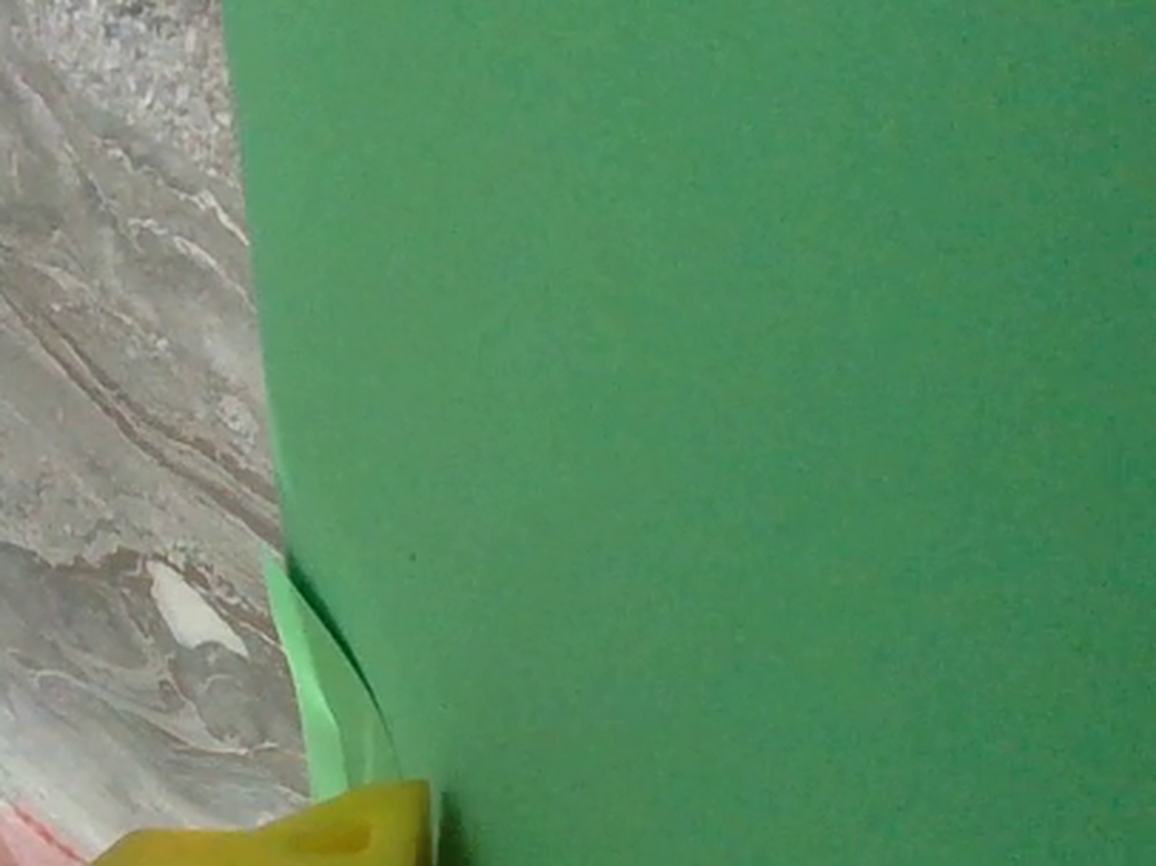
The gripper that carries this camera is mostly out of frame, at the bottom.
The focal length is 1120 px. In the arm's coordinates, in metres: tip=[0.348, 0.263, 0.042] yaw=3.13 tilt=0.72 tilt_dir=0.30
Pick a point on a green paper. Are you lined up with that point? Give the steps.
Green paper: pixel (351, 753)
Spot straight below the gripper: (630, 645)
Gap right in the image ≈ -0.030 m
Gap up in the image ≈ -0.029 m
Image right, in the arm's axes = (cos(yaw), sin(yaw)) = (cos(3.13), sin(3.13)) = (-1.000, 0.012)
Image up, in the arm's axes = (-sin(yaw), cos(yaw)) = (-0.012, -1.000)
Move = gap right × image right + gap up × image up = -0.030 × (-1.000, 0.012) + (-0.029) × (-0.012, -1.000) = (0.030, 0.029) m
Target = tip + move = (0.348, 0.263) + (0.030, 0.029) = (0.378, 0.292) m
Length of the move = √(0.030² + 0.029²) = 0.042 m
Lined up (within 0.02 m)? 0.042 ≥ 0.02, so no
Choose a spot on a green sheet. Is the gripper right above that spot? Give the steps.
Green sheet: pixel (801, 149)
Spot straight below the gripper: (630, 645)
Gap right in the image ≈ 0.009 m
Gap up in the image ≈ 0.056 m
Image right, in the arm's axes = (cos(yaw), sin(yaw)) = (cos(3.13), sin(3.13)) = (-1.000, 0.012)
Image up, in the arm's axes = (-sin(yaw), cos(yaw)) = (-0.012, -1.000)
Move = gap right × image right + gap up × image up = 0.009 × (-1.000, 0.012) + 0.056 × (-0.012, -1.000) = (-0.010, -0.056) m
Target = tip + move = (0.348, 0.263) + (-0.010, -0.056) = (0.338, 0.207) m
Length of the move = √((-0.010)² + (-0.056)²) = 0.057 m
Lined up (within 0.02 m)? 0.057 ≥ 0.02, so no
